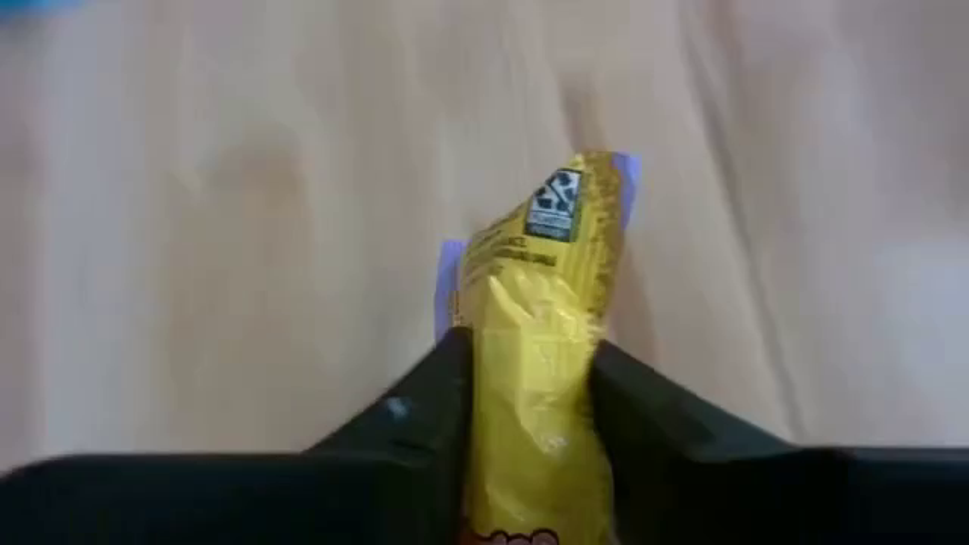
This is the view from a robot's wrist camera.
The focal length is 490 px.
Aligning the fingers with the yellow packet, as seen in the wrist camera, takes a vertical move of 2 centimeters up.
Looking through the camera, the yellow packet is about 9 centimeters away.
